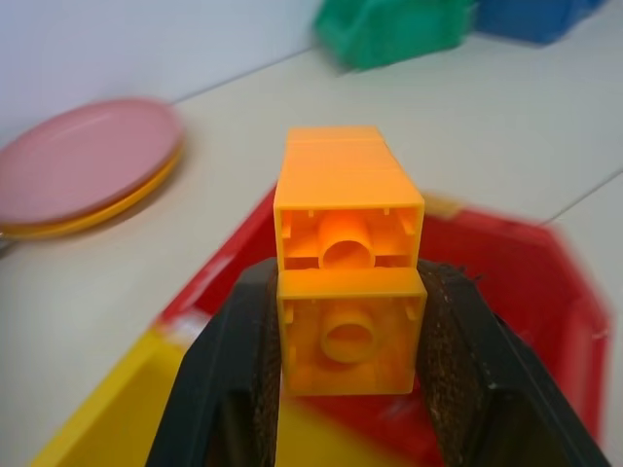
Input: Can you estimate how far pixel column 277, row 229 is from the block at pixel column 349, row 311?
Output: It comes to 2.3 centimeters.
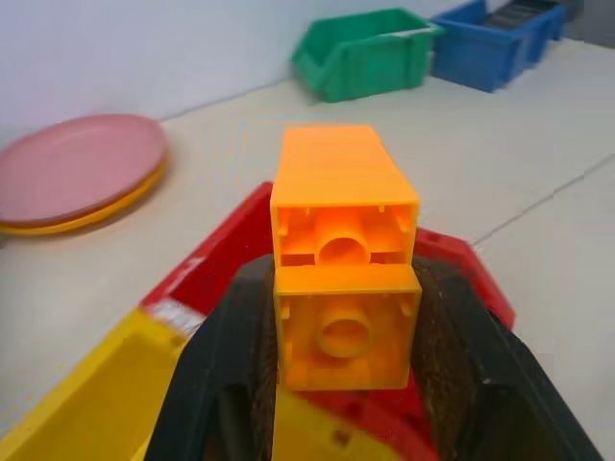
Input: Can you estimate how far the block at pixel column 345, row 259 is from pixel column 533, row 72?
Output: It comes to 66.5 centimeters.
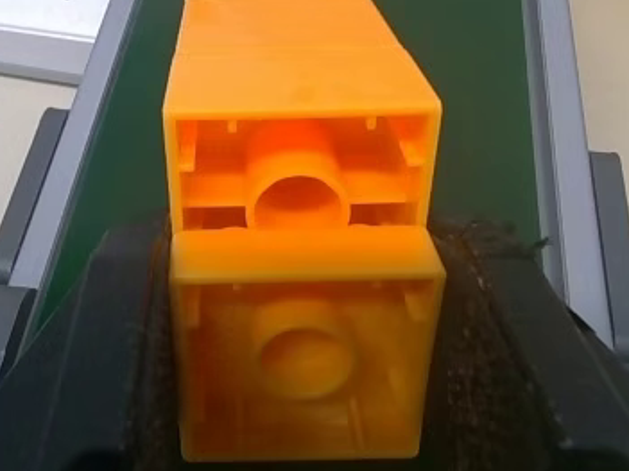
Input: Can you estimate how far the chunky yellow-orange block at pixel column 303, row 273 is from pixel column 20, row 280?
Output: It comes to 5.8 centimeters.
